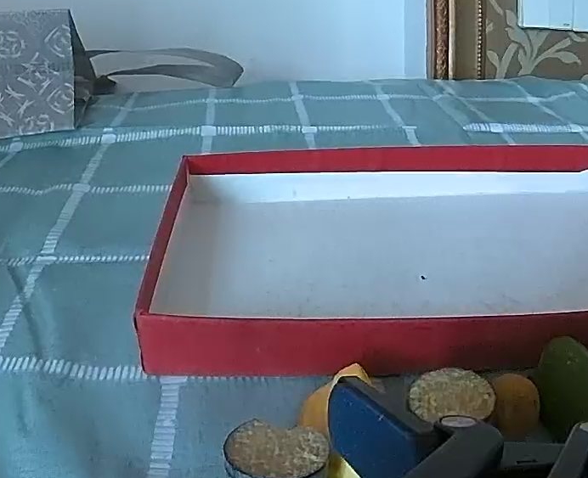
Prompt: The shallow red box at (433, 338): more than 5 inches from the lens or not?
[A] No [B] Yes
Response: B

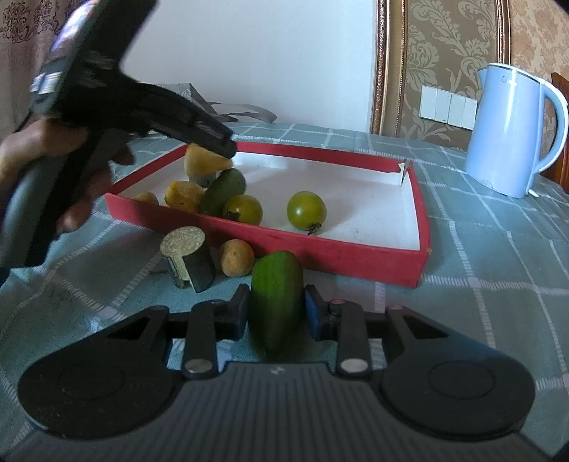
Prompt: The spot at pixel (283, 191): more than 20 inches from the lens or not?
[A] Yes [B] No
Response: B

